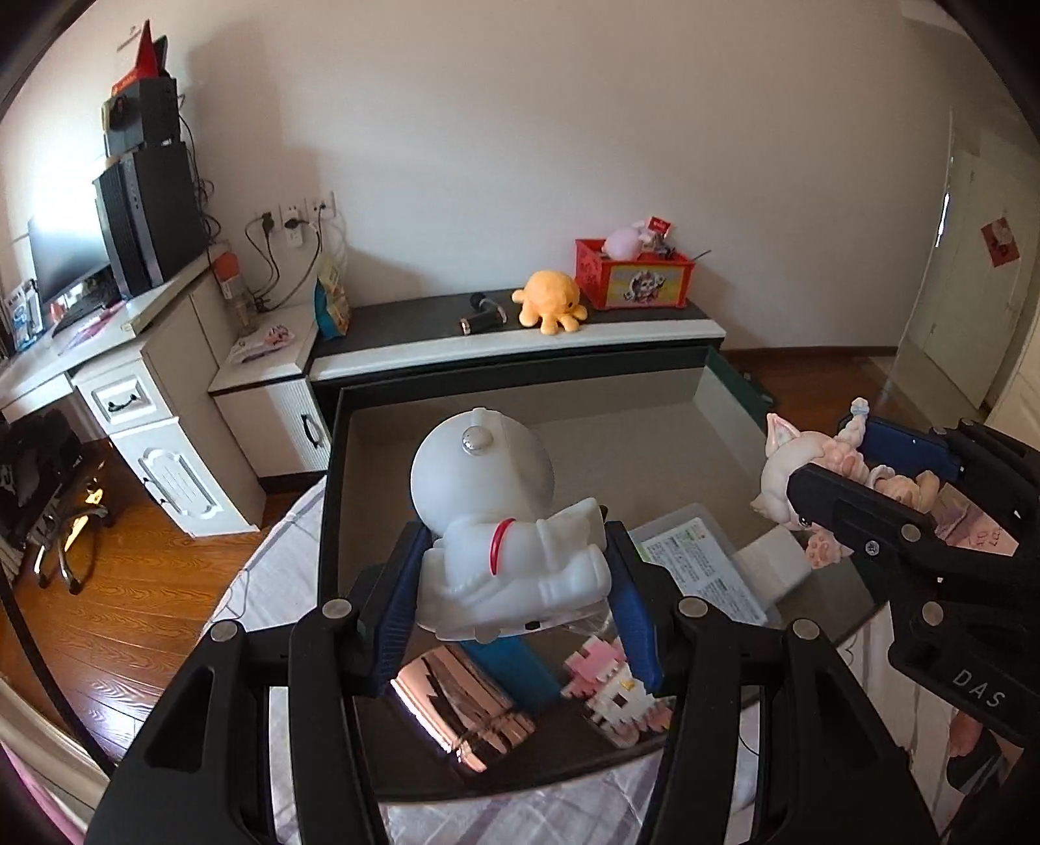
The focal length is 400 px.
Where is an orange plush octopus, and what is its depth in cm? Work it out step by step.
Location: (550, 303)
Endpoints: (519, 314), (580, 293)
Size in the image = √((580 − 519)² + (314 − 293)²) = 65 px
Physical size ≈ 17.6 cm
Distance = focal length × physical size / size in the image = 400 × 17.6 / 65 = 108.3 cm
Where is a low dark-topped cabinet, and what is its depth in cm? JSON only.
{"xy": [520, 325], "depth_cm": 105.4}
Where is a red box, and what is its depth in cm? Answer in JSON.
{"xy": [631, 277], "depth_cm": 108.3}
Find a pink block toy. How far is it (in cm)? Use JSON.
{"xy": [615, 693], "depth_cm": 14.2}
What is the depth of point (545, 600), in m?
0.083
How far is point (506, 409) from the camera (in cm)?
28.4
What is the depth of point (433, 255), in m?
1.133
